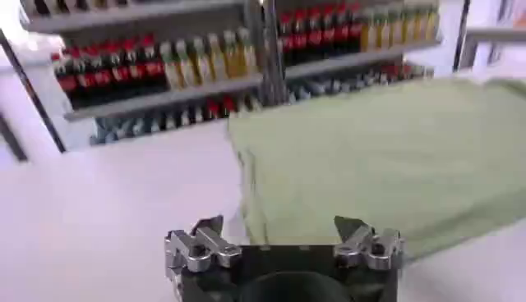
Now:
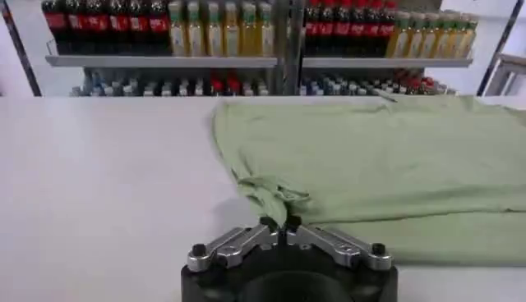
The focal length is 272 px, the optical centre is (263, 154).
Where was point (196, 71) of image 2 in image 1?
[193, 100]
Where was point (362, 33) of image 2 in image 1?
[334, 36]
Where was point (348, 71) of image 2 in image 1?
[329, 72]
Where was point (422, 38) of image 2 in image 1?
[391, 28]
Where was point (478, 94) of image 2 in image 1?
[454, 68]
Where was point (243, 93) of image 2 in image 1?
[238, 109]
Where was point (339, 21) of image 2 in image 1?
[311, 31]
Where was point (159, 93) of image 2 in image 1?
[164, 126]
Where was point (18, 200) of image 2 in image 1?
[92, 220]
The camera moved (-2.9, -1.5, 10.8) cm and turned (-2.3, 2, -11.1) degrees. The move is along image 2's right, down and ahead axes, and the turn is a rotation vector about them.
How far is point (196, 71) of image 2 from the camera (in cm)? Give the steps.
Same point in image 1: (193, 100)
Lens distortion: small
Corrected for the turn = (193, 100) rotated by (2.3, -2, 11.1) degrees = (195, 74)
Parallax in y = 74 - 71 = 3 px, too small to triangulate
Estimated depth ~ 134.1 cm
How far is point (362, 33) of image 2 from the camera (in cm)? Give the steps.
Same point in image 1: (334, 36)
Lens distortion: small
Corrected for the turn = (334, 36) rotated by (2.3, -2, 11.1) degrees = (348, 39)
Parallax in x = 348 - 362 = -14 px
Pixels from centre = 348 - 263 = 85 px
Depth = (focal length * move right - pixels from centre * move ahead) / parallax = (272 * (-2.9) - 85 * 10.8) / (-14) = (-788.8 - 918) / (-14) = -1706.8 / (-14) = 121.9 cm
